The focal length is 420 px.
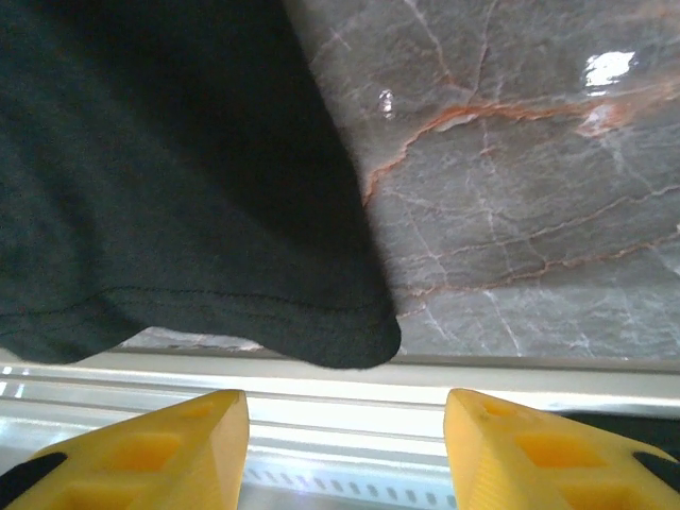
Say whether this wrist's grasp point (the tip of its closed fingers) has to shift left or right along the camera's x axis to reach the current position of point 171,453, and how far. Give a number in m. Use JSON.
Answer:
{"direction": "left", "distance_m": 0.028}

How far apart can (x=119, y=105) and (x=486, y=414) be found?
0.092 metres

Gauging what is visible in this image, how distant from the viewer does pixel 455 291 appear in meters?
0.111

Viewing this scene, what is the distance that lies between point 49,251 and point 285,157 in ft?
0.270

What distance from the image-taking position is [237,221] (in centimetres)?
9.5

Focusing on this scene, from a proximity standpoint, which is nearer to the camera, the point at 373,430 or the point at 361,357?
the point at 361,357

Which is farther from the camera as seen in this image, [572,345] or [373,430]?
[373,430]

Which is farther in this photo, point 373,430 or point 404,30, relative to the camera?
point 373,430

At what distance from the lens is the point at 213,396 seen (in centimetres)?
8.4

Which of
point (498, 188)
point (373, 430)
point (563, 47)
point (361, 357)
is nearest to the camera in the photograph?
point (563, 47)

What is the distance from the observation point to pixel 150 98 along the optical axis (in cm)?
8.1

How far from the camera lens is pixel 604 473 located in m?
0.058

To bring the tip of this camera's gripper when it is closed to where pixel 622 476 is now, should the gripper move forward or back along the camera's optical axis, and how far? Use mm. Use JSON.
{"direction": "back", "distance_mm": 36}

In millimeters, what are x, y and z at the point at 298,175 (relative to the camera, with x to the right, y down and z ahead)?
(-10, -16, 90)

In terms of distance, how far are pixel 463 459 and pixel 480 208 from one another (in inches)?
2.02

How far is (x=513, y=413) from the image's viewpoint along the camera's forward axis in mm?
76

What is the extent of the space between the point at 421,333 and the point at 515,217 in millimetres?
50

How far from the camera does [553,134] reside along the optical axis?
7.6cm

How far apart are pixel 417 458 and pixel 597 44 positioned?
0.592ft

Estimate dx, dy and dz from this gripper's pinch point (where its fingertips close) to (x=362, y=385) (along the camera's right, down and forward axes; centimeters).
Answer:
(0.7, 1.5, 6.2)

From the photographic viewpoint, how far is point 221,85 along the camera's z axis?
0.079 meters

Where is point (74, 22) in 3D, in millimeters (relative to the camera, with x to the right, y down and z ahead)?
(-49, -41, 74)

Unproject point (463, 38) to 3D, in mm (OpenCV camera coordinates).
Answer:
(20, -35, 68)

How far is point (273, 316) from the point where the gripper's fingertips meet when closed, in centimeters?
3.1

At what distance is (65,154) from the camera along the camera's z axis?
98 millimetres

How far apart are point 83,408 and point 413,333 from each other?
0.223 metres

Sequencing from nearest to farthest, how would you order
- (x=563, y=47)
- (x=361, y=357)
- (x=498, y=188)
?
(x=563, y=47)
(x=498, y=188)
(x=361, y=357)
